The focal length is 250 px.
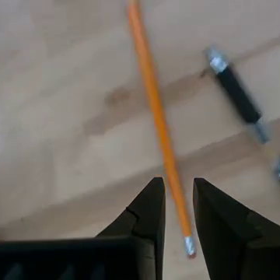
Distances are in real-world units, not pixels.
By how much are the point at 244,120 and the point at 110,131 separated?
88mm

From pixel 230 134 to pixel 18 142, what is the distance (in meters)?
0.145

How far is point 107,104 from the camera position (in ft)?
0.546

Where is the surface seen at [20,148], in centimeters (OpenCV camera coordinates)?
(-8.3, 0.6, 18.0)

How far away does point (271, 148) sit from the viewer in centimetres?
16.4

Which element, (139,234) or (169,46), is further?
(169,46)

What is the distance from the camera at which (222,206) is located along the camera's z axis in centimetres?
7.5

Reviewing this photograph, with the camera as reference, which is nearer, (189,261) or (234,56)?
(234,56)

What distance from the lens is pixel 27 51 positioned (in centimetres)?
16.2

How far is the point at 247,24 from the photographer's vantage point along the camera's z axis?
14.6 cm

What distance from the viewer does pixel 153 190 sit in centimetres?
9.0

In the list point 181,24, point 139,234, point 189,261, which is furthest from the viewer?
point 189,261

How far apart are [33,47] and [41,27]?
13mm

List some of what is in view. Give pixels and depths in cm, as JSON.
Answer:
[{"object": "orange pencil", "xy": [155, 116], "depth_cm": 16.4}]

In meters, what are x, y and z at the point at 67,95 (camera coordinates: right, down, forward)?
(-0.047, -0.029, 0.167)

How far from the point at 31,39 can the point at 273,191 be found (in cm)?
18.9

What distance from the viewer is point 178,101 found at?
0.161 meters

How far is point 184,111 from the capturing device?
163 mm
